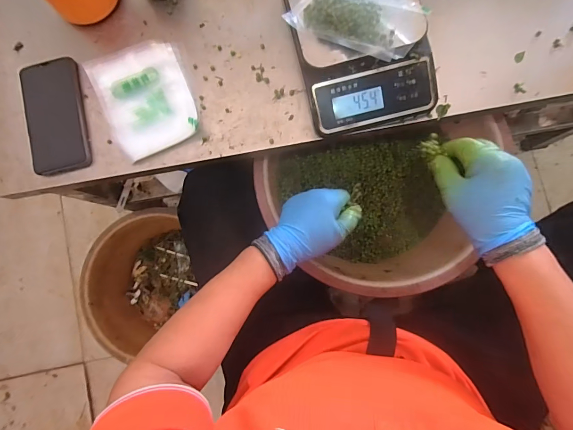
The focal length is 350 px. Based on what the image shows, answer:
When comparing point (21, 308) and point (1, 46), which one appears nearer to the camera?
point (1, 46)

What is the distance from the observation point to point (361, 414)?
27.7 cm

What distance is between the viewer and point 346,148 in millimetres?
559

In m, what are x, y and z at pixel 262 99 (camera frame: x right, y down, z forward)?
(-0.031, -0.152, 0.455)

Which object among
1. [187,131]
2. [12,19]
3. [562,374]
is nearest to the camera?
[562,374]

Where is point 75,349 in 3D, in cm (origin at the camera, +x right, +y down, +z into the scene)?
(-56.1, 35.6, 92.3)

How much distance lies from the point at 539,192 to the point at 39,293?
52.87 inches

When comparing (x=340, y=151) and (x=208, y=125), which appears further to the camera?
(x=340, y=151)

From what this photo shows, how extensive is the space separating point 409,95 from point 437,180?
0.392ft

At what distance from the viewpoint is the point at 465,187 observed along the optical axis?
1.103ft

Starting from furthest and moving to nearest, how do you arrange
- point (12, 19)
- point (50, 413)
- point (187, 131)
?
1. point (50, 413)
2. point (12, 19)
3. point (187, 131)

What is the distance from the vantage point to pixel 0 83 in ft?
1.607

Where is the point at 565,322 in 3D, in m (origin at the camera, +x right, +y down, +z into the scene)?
(0.247, 0.095, 0.308)

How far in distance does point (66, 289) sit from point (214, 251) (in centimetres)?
69.0

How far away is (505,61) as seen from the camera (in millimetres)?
436

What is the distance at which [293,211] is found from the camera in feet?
1.419

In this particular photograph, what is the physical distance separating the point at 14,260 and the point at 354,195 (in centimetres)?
98.5

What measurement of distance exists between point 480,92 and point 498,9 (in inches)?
4.86

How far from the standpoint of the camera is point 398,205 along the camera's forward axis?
60.9 centimetres

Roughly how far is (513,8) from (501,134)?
162 mm

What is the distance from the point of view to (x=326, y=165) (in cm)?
55.2

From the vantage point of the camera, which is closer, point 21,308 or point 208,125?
point 208,125

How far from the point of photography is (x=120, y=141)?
45.3cm
